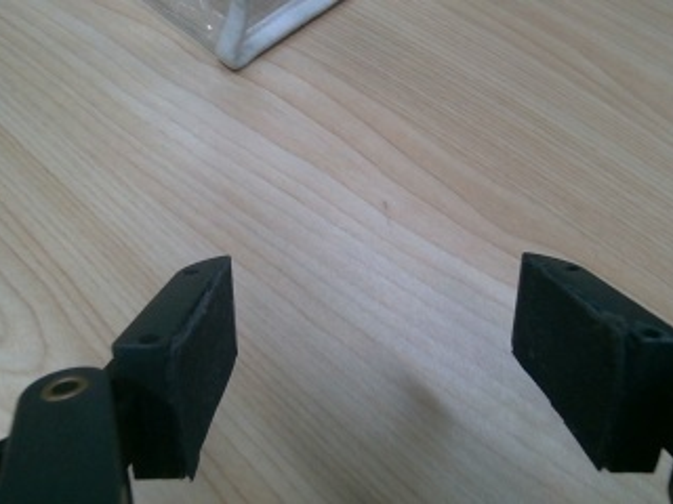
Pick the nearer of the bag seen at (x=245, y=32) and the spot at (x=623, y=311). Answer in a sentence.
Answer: In the comparison between the bag seen at (x=245, y=32) and the spot at (x=623, y=311), the closer to the camera is the spot at (x=623, y=311).
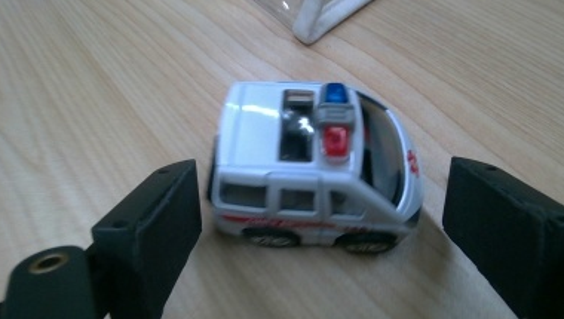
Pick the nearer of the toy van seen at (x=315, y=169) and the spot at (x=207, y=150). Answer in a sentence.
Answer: In the comparison between the toy van seen at (x=315, y=169) and the spot at (x=207, y=150), the closer to the camera is the toy van seen at (x=315, y=169).
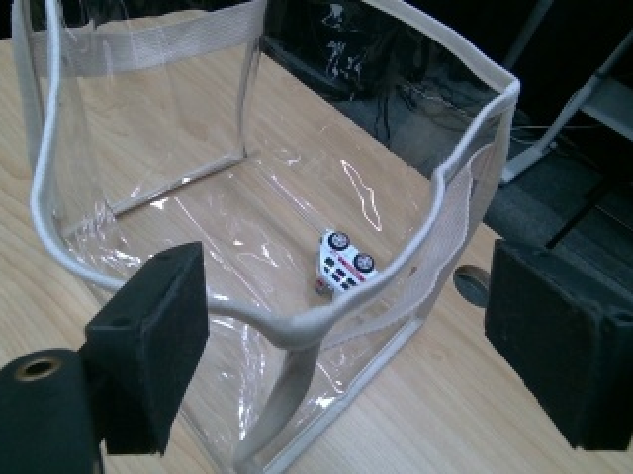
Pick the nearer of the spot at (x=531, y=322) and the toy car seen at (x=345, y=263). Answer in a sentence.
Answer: In the comparison between the spot at (x=531, y=322) and the toy car seen at (x=345, y=263), the closer to the camera is the spot at (x=531, y=322).
